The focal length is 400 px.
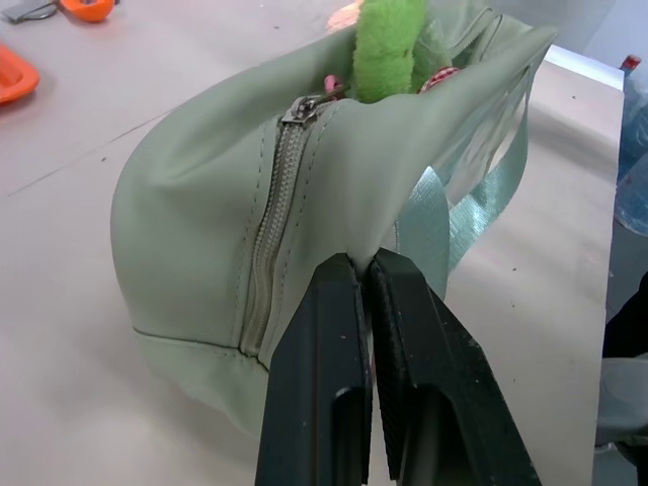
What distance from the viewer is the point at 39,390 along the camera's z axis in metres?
0.187

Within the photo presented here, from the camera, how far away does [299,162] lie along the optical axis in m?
0.111

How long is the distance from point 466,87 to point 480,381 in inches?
3.84

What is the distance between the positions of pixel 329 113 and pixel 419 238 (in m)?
0.044

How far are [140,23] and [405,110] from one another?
0.448 metres

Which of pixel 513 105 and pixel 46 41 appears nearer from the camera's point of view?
pixel 513 105

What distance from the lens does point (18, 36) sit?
0.375 m

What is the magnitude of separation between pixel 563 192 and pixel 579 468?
25.3 centimetres

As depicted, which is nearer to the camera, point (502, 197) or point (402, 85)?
point (402, 85)

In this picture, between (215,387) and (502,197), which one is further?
(502,197)

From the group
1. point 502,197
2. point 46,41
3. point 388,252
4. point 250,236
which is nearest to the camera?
point 388,252

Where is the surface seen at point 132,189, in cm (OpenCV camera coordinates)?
(-5.7, -1.5, 11.5)

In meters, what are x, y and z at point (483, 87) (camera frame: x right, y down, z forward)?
(0.052, -0.051, 0.133)

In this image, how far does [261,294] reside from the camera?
12.3 centimetres

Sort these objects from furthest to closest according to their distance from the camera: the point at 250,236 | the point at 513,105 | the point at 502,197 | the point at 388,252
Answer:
the point at 502,197, the point at 513,105, the point at 250,236, the point at 388,252

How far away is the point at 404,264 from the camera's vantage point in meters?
0.083

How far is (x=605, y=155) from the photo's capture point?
440mm

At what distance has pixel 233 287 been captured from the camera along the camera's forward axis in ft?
0.404

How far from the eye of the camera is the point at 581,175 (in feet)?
1.328

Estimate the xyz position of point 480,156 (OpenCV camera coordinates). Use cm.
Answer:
(7.1, -4.0, 18.5)

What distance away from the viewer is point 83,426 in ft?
0.595

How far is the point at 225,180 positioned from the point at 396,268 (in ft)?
0.189

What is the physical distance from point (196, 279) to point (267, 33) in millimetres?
439
